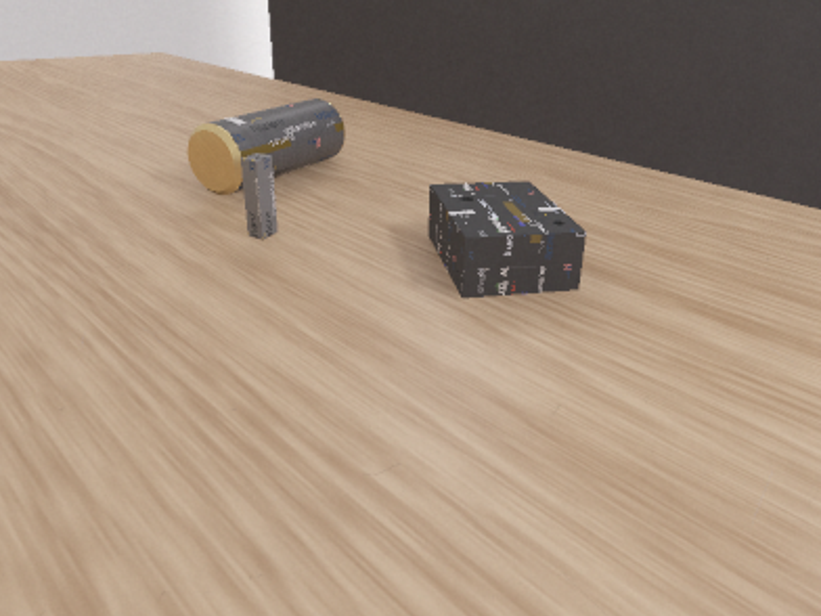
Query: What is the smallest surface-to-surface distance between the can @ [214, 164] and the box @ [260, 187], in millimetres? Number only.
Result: 62
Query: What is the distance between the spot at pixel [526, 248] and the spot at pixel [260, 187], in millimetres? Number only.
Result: 170
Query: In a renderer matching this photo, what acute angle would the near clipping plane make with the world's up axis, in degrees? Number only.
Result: 28
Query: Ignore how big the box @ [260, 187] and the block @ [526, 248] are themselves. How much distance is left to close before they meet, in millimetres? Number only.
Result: 97
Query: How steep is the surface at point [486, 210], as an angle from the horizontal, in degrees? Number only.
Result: 0
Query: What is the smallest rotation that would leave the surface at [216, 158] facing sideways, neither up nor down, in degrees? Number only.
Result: 0
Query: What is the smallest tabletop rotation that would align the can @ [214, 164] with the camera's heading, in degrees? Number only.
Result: 30
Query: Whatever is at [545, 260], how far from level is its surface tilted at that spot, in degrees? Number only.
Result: 90
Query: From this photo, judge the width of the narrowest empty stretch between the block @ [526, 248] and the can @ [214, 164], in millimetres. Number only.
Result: 146
